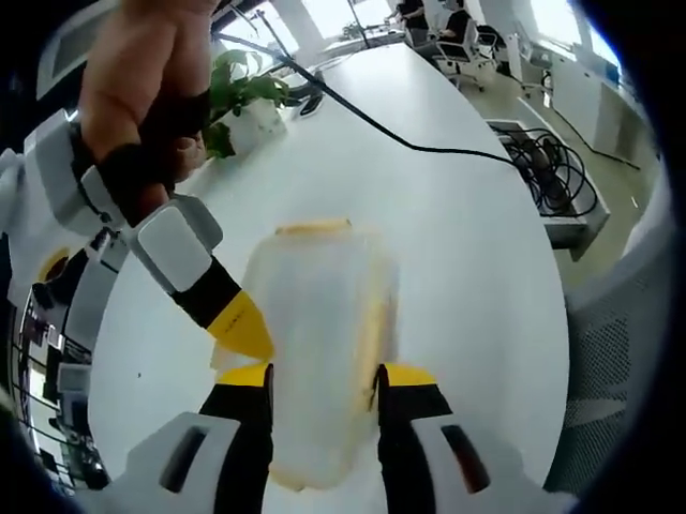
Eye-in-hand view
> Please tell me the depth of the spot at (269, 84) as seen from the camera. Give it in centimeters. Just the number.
40.2
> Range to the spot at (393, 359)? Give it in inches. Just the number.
6.7
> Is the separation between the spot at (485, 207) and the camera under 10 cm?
Nope.
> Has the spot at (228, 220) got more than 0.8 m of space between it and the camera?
Nope.
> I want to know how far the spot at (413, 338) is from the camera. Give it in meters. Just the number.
0.173
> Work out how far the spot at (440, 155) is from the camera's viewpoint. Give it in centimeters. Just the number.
26.6
